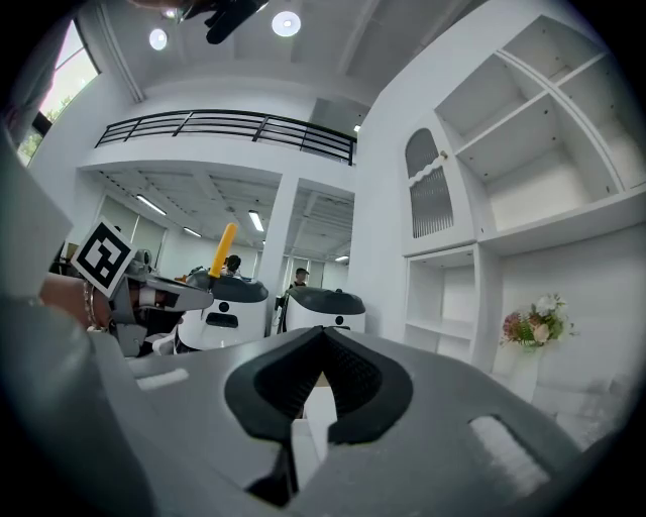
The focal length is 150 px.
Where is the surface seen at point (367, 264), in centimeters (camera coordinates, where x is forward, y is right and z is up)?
(132.9, 39.6, -9.7)

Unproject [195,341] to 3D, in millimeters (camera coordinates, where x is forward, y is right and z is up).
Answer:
(569, -647, -447)

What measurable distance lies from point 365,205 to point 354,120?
9.912ft

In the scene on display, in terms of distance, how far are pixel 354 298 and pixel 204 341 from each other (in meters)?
0.893

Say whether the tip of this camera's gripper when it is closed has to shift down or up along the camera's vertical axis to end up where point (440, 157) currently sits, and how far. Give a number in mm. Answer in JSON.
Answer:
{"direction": "up", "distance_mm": 404}

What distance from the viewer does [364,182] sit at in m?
1.646

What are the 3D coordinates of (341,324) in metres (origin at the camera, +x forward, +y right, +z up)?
(0.837, 0.105, -0.416)

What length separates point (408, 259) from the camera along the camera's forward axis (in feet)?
1.830

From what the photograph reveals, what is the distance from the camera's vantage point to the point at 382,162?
4.255 feet

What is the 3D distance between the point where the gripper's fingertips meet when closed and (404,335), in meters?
0.558

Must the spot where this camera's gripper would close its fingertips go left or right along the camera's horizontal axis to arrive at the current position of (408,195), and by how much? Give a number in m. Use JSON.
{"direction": "right", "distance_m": 0.374}

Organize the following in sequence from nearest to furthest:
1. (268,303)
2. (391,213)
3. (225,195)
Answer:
1. (391,213)
2. (268,303)
3. (225,195)

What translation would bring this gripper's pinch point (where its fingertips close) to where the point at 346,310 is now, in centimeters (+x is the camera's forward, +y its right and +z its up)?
(76.2, 14.5, -28.8)

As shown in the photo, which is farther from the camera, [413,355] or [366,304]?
[366,304]

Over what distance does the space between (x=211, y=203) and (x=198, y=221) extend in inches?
73.23

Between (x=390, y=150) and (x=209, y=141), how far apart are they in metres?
2.181

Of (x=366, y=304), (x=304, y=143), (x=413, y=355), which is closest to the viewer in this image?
(x=413, y=355)

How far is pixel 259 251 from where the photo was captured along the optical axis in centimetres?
576.5

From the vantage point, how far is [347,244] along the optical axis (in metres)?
4.675

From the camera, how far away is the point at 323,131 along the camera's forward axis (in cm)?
214.9

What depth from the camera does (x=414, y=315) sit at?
1.695 ft

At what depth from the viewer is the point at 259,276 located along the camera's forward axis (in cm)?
145.1

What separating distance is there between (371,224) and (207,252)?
6.275 meters

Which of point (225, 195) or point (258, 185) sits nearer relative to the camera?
point (258, 185)

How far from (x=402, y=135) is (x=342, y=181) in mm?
978

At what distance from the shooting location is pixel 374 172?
142.5cm

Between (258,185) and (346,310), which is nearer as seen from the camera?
(346,310)
